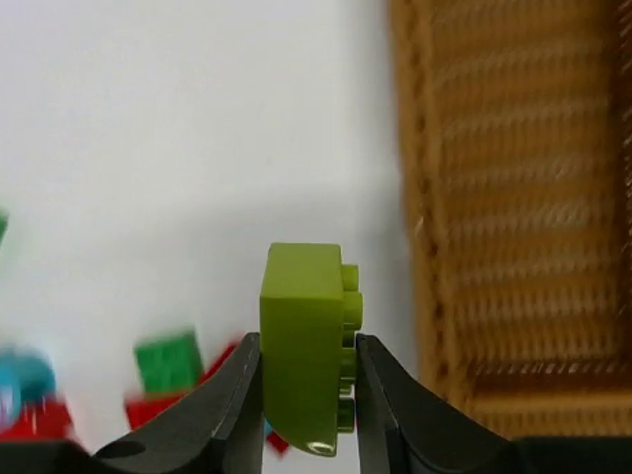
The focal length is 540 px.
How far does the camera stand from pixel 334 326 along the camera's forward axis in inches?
4.91

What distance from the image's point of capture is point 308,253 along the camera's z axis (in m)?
0.143

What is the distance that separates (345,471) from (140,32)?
0.911 ft

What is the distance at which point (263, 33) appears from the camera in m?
0.301

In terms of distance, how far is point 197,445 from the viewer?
2.89 inches

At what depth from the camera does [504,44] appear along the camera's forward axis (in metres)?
0.270

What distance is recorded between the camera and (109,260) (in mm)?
325

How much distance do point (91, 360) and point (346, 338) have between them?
0.830 ft

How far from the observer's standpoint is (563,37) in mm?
265

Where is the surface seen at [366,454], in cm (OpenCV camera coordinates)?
(1.0, 4.5, 10.9)

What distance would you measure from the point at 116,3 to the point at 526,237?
26.3 cm

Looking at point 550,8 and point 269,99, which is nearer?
point 550,8

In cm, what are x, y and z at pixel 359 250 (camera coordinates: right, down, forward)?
(2.4, 0.8, 29.5)

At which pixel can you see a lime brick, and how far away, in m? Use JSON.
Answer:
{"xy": [300, 294], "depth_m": 0.123}

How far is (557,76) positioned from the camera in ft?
0.873

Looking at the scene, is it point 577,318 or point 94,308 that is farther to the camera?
point 94,308

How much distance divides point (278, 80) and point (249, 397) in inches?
9.08

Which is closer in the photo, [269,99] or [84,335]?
[269,99]
